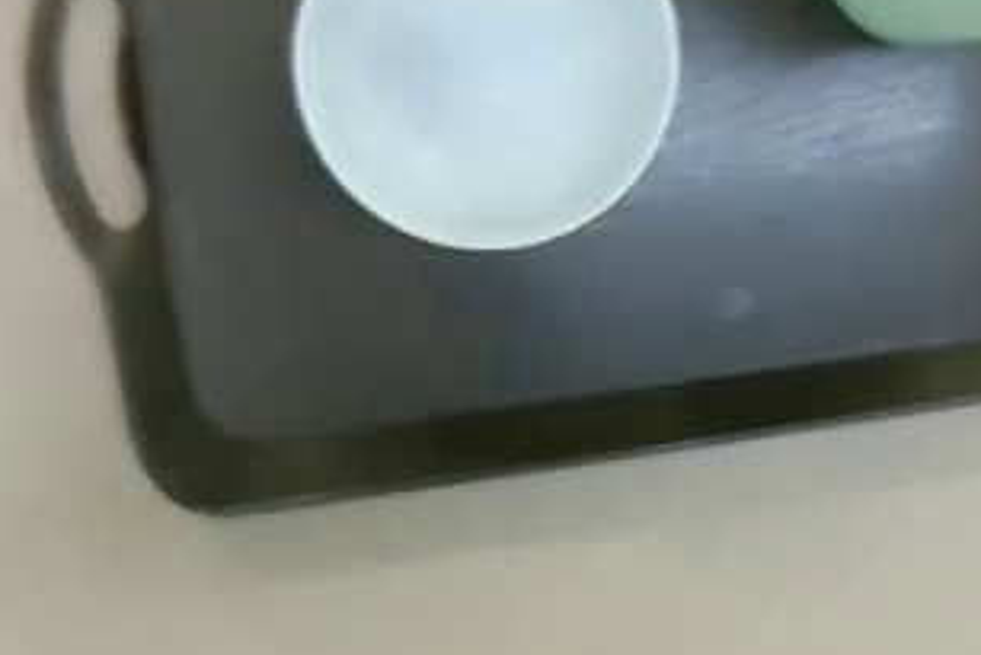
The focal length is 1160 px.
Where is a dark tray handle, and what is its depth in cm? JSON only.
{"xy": [65, 190], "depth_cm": 37.1}
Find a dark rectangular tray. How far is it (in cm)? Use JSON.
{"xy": [870, 228], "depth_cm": 43.7}
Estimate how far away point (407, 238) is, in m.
0.400
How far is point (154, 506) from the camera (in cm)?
40.2
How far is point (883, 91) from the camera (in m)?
0.425
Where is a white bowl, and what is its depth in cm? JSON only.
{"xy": [487, 39], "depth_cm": 37.3}
